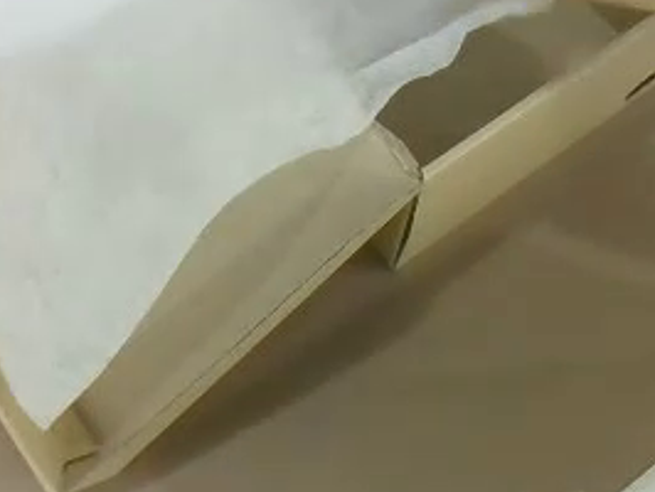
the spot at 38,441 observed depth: 40.5 centimetres
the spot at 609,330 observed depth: 45.4 centimetres
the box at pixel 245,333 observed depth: 37.2 centimetres
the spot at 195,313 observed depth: 39.0 centimetres
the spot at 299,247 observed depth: 35.6 centimetres
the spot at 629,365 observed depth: 44.7 centimetres
